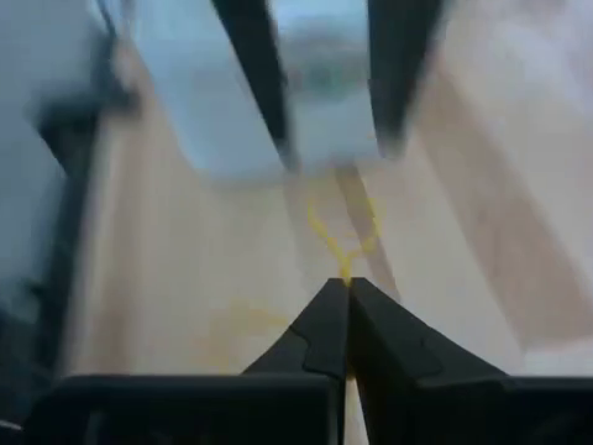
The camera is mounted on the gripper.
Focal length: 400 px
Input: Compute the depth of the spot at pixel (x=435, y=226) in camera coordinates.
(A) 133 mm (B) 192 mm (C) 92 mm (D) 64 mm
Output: (B) 192 mm
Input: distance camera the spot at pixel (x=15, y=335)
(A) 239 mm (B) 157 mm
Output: (B) 157 mm
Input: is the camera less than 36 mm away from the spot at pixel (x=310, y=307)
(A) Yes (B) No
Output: (B) No
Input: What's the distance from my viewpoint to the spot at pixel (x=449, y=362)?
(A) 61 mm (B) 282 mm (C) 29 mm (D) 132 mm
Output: (A) 61 mm
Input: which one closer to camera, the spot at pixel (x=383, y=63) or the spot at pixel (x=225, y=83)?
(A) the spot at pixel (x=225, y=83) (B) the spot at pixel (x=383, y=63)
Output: (B) the spot at pixel (x=383, y=63)
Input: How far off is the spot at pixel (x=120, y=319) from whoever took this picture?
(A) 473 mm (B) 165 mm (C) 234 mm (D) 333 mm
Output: (B) 165 mm
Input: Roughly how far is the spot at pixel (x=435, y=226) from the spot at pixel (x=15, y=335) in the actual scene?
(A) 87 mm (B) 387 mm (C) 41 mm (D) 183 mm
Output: (D) 183 mm
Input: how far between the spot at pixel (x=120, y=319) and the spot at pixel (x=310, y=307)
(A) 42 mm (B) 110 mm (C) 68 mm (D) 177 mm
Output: (B) 110 mm
